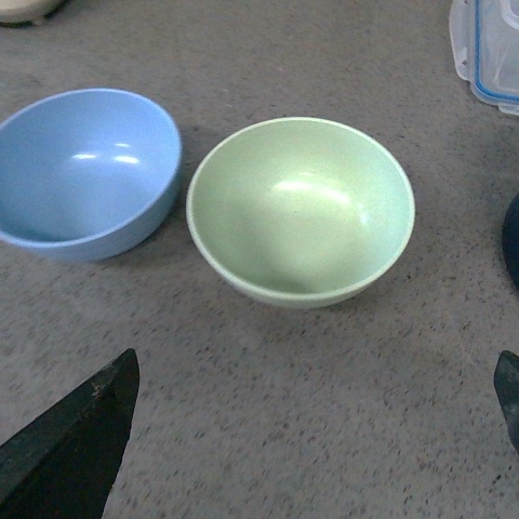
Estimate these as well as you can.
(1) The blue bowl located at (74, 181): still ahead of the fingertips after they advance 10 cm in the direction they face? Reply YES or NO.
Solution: YES
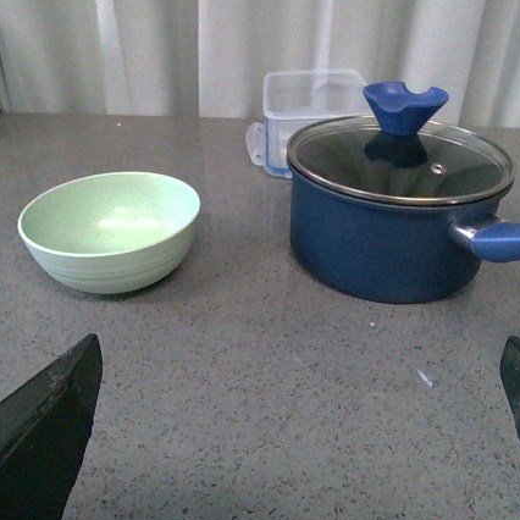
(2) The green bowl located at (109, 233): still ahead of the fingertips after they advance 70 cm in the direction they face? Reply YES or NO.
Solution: NO
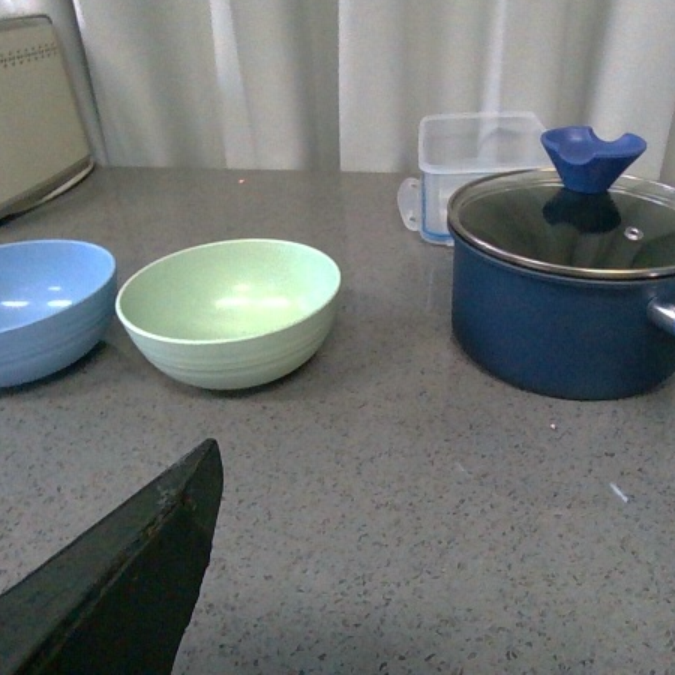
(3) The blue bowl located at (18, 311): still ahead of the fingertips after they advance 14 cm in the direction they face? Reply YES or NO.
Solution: YES
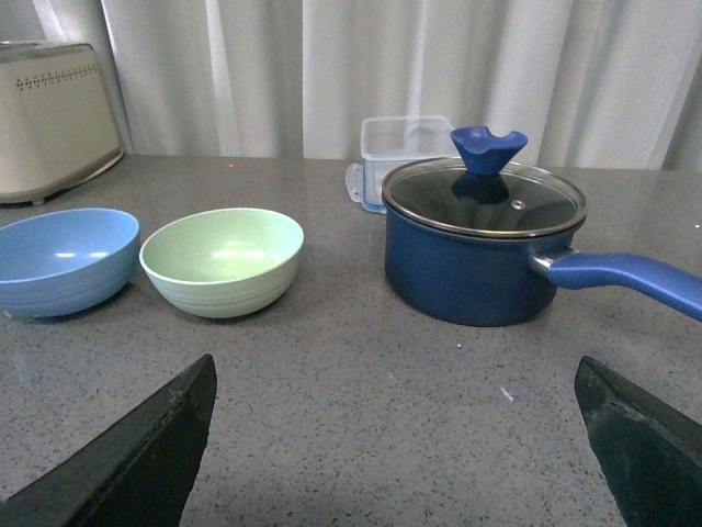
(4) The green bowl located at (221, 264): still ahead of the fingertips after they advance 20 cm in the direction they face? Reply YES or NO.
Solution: YES
